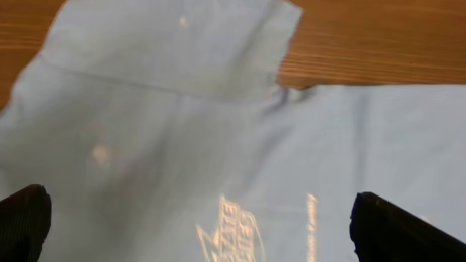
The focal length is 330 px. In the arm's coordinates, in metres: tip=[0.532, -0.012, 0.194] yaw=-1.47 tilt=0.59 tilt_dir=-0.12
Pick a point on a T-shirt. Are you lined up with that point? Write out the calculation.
T-shirt: pixel (203, 166)
Spot straight below the gripper: (168, 151)
Offset right in the image: about 0.033 m
Offset up in the image: about -0.013 m
Image right, in the arm's axes = (cos(yaw), sin(yaw)) = (cos(-1.47), sin(-1.47)) = (0.101, -0.995)
Image up, in the arm's axes = (-sin(yaw), cos(yaw)) = (0.995, 0.101)
Move = offset right * image right + offset up * image up = 0.033 * (0.101, -0.995) + (-0.013) * (0.995, 0.101) = (-0.010, -0.034) m
Target = tip + move = (0.532, -0.012) + (-0.010, -0.034) = (0.522, -0.046) m
Distance to move = sqrt((-0.010)^2 + (-0.034)^2) = 0.035 m
Lined up (within 0.02 m)? 0.035 >= 0.02, so no
